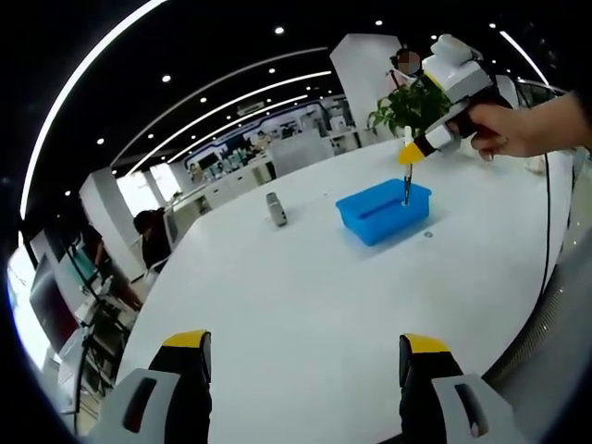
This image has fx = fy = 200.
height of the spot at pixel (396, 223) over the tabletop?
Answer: 2.4 centimeters
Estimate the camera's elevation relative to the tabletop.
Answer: 21.6 centimeters
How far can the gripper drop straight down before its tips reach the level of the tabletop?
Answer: 10.9 centimeters
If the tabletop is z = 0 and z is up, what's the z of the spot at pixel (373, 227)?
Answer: 3.8 centimeters
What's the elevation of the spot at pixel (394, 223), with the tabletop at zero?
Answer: 2.6 centimeters
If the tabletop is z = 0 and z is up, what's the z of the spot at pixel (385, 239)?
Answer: 0.0 centimeters
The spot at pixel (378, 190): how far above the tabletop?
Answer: 4.2 centimeters
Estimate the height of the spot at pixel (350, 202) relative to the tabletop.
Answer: 4.3 centimeters
